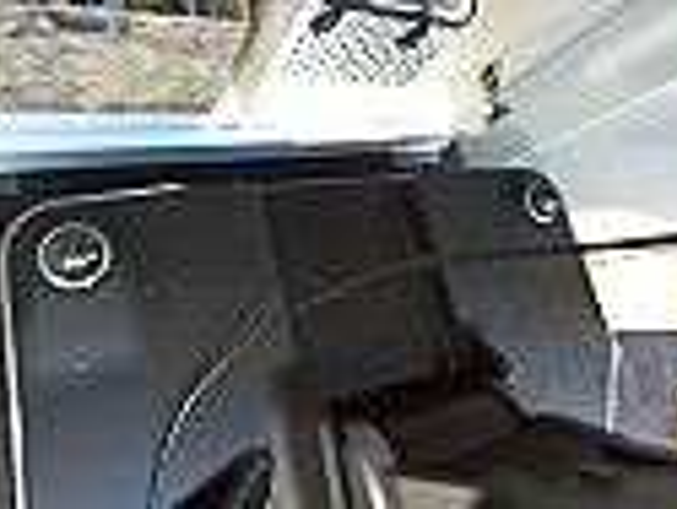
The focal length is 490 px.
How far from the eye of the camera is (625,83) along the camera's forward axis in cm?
62.0

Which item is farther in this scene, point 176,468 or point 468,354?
point 468,354

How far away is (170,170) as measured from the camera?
2.358 ft

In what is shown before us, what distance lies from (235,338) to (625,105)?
0.568 metres

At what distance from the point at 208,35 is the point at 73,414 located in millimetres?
375

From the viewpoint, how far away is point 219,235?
0.460m

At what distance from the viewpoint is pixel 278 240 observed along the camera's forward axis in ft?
1.721

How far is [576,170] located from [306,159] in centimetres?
41.6

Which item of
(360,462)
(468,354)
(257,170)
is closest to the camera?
(360,462)

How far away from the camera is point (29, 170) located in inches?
24.77

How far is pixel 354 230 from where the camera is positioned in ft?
1.864

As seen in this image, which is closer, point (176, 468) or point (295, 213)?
point (176, 468)

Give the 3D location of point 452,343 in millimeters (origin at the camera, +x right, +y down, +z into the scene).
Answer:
(127, 100, 540)

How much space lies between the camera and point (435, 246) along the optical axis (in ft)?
1.834

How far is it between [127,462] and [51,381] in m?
0.086

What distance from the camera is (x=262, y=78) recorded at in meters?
0.589

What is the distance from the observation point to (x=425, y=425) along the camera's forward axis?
394 mm

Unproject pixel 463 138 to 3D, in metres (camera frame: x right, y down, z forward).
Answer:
(0.222, -0.207, 0.873)

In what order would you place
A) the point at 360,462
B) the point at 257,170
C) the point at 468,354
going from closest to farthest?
the point at 360,462, the point at 468,354, the point at 257,170

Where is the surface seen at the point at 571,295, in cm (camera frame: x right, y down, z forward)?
(29.6, 5.2, 61.7)

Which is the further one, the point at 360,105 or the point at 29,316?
the point at 360,105

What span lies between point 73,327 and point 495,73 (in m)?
0.698

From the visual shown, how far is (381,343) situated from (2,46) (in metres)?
0.465
